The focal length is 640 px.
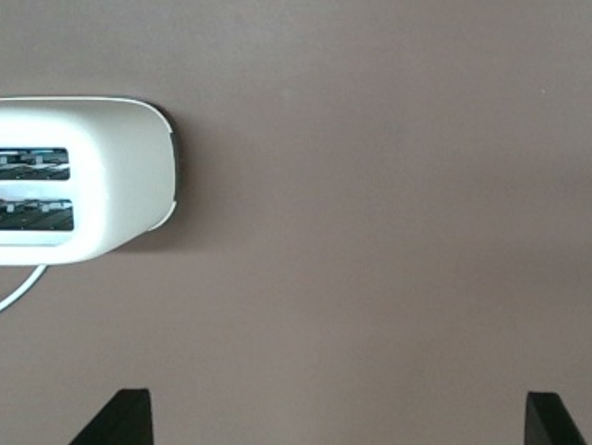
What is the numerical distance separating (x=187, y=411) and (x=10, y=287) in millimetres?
236

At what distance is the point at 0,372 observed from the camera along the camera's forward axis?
30.16 inches

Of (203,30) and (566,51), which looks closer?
(566,51)

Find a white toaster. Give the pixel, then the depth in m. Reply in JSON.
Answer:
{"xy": [12, 185], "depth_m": 0.558}

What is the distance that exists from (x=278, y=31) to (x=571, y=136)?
0.311 metres

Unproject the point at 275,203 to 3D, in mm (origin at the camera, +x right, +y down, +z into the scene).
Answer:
(-20, -20, 669)

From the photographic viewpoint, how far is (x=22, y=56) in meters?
0.678

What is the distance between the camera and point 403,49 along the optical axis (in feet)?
2.007

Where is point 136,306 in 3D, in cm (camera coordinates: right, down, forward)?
(-17.0, 9.1, 72.1)

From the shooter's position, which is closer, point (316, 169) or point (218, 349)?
point (316, 169)

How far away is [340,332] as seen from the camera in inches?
27.12

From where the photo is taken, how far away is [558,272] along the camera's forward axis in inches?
24.99

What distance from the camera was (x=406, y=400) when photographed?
2.277 feet

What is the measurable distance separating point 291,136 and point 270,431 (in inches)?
13.02

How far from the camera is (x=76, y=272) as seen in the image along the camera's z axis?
723 millimetres

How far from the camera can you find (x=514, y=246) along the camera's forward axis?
636 mm

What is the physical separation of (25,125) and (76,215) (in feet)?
0.268

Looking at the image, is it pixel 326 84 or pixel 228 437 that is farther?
pixel 228 437
